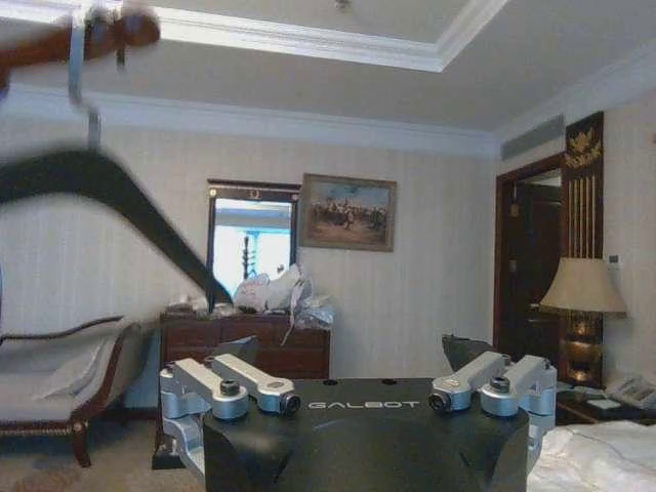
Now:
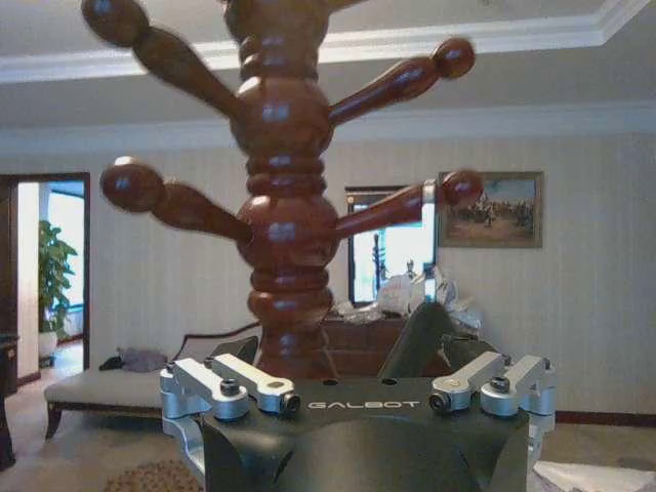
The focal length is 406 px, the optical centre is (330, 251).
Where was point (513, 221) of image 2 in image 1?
[368, 226]
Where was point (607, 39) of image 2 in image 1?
[444, 67]
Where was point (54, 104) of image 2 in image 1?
out of view
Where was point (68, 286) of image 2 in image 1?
out of view
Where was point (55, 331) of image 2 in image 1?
out of view
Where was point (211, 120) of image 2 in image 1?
[55, 89]
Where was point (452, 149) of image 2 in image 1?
[317, 152]
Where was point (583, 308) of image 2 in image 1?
[425, 307]
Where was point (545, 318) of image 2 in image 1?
[393, 316]
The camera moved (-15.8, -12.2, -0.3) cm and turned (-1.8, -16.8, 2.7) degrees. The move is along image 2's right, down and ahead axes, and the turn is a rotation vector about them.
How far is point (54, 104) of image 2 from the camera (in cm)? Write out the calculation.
Same point in image 1: out of view, so can't triangulate
Depth by eye ≈ 300.4 cm
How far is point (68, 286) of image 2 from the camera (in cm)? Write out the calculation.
Same point in image 1: out of view, so can't triangulate
Depth by eye ≈ 469.9 cm
